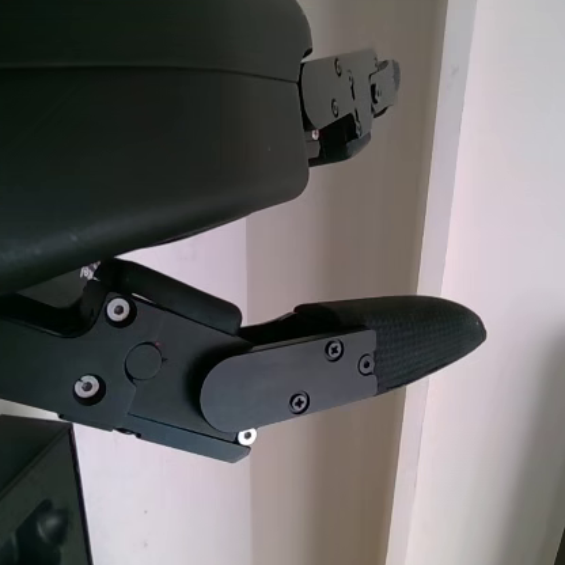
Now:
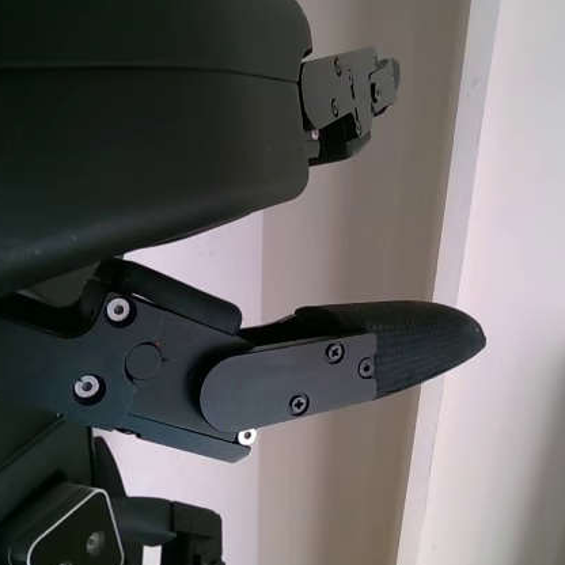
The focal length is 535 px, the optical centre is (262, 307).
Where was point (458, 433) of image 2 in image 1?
[446, 418]
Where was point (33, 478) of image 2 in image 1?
[26, 510]
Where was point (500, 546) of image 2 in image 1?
[489, 525]
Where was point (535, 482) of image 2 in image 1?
[522, 463]
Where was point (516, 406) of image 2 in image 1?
[502, 390]
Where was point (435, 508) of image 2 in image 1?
[425, 491]
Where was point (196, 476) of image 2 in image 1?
[189, 477]
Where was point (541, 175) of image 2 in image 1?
[522, 163]
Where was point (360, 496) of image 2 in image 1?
[352, 484]
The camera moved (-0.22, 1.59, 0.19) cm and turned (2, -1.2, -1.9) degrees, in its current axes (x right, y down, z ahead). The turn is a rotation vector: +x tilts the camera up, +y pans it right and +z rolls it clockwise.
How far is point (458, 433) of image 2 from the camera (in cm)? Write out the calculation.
Match in image 1: (446, 418)
Lens distortion: small
Corrected for the turn = (446, 418) rotated by (-2, 1.2, 1.9) degrees = (456, 445)
Shift in y = 445 - 433 = 12 px
Pixels from centre = 445 - 307 = 138 px
Depth = (focal length * move down - pixels from centre * move ahead) / shift = (535 * 1.59 - 138 * 0.19) / 12 = (850.65 - 26.22) / 12 = 824.43 / 12 = 68.7 cm
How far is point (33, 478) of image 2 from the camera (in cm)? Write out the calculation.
Match in image 1: (26, 510)
Lens distortion: small
Corrected for the turn = (26, 510) rotated by (-2, 1.2, 1.9) degrees = (29, 522)
Shift in y = 522 - 478 = 44 px
Pixels from centre = 522 - 307 = 215 px
Depth = (focal length * move down - pixels from centre * move ahead) / shift = (535 * 1.59 - 215 * 0.19) / 44 = (850.65 - 40.85) / 44 = 809.8 / 44 = 18.4 cm
